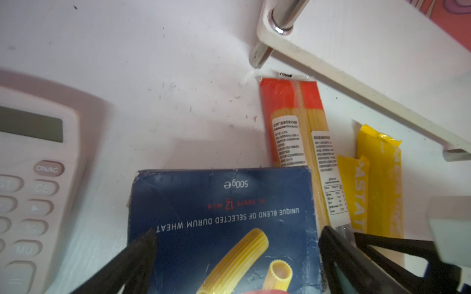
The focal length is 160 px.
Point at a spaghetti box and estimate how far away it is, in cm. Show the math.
Position in the image: (233, 221)
Endpoints: (128, 233), (316, 229)
Apparent span = √((316 − 128)² + (233 − 229)²) = 188 px
Real span ≈ 14.1 cm
Depth = focal length × real span / apparent span = 160 × 14.1 / 188 = 12.0 cm
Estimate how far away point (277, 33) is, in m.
0.173
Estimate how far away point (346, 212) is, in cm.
19.6
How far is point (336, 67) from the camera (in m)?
0.194
